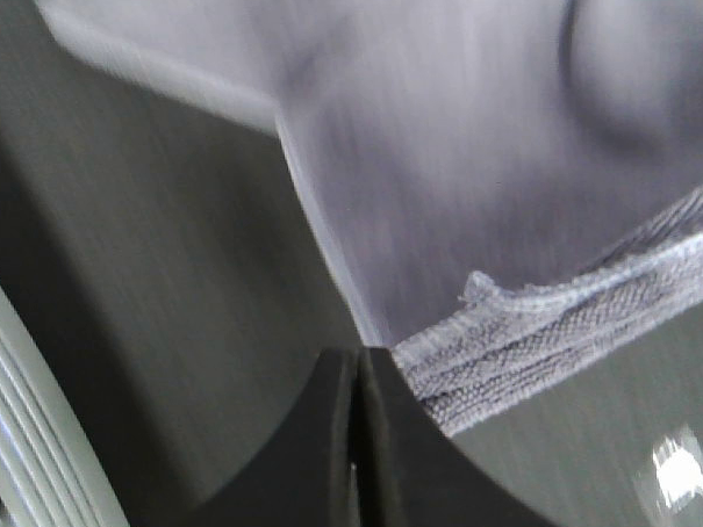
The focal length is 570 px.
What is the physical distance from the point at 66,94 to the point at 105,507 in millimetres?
197

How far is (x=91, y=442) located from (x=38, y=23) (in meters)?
0.209

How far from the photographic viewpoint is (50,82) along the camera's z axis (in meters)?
0.279

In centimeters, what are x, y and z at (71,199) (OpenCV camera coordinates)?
(-13.8, -3.2, 28.4)

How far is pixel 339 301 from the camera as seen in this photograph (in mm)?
300

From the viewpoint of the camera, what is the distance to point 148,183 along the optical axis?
28.7 cm

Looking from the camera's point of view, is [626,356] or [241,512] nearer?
[241,512]

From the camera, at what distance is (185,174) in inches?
11.33

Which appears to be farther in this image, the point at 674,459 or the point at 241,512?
the point at 674,459

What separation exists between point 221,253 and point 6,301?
0.318ft

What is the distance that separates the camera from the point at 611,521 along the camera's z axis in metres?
0.325

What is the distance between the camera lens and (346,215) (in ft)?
0.957

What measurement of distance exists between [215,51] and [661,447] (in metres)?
0.316

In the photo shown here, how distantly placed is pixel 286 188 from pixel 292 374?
9.7cm

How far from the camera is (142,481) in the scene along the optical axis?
0.990 ft

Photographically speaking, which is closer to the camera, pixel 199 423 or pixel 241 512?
pixel 241 512

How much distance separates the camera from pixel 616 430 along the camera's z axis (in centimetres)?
31.9

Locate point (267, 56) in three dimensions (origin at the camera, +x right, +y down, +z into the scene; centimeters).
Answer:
(-4.2, -10.4, 28.3)

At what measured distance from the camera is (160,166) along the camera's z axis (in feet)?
0.940

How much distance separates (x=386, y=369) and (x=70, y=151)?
239 mm

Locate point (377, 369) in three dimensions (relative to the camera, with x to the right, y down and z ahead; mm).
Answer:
(5, 20, 106)
